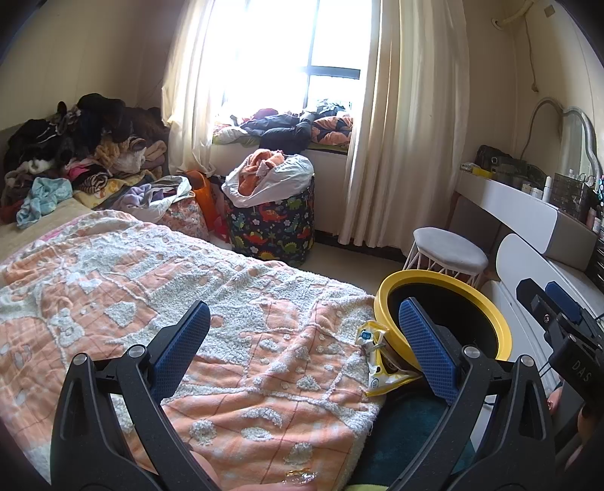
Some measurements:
The point at (372,88) is at a depth of 1021 millimeters.
The depth of the point at (234,217) is 1241 millimeters.
From the viewpoint of this photo, the point at (307,287) is 382 millimeters away.
A straight line from the point at (234,217) to the point at (307,287) would be 961 millimeters long.
